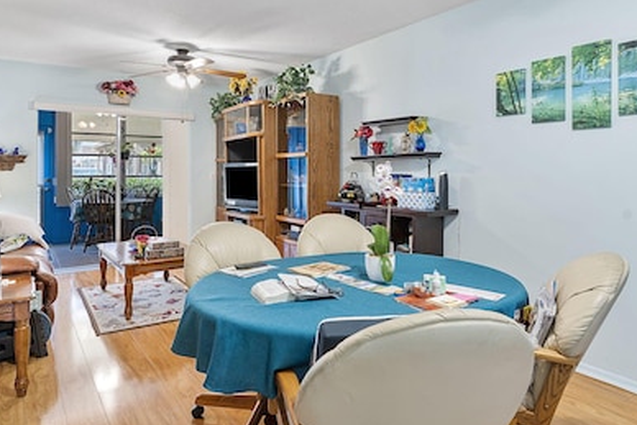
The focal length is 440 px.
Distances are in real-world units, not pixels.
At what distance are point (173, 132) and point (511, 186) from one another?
15.8 feet

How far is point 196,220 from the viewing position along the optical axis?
6246 millimetres

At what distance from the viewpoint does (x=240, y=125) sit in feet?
18.0

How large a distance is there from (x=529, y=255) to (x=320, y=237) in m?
1.42

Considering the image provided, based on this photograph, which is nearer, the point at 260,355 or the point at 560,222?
the point at 260,355

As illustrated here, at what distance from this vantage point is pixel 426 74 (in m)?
3.69

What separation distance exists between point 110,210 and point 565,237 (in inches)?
226

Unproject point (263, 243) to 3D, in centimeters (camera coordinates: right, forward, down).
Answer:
(-34, 269, 18)

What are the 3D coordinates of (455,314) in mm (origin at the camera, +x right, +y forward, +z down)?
(318, 1082, 232)

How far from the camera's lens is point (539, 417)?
172 centimetres

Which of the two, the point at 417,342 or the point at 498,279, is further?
the point at 498,279

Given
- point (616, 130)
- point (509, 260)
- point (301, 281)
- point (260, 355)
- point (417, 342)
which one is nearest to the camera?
point (417, 342)

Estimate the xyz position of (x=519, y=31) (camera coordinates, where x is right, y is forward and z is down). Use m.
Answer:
(1.39, 3.00, -1.26)

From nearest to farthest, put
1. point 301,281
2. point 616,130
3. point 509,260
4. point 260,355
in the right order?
point 260,355, point 301,281, point 616,130, point 509,260

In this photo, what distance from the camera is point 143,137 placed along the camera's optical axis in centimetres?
633

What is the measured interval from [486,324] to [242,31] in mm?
3489

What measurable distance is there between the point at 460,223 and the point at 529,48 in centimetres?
136

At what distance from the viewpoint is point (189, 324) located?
182cm

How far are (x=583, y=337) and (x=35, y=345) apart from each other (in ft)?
10.3

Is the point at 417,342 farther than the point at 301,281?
No

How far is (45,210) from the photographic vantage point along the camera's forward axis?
22.1ft

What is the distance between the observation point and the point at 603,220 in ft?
8.94

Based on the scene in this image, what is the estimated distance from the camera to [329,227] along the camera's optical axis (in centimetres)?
306
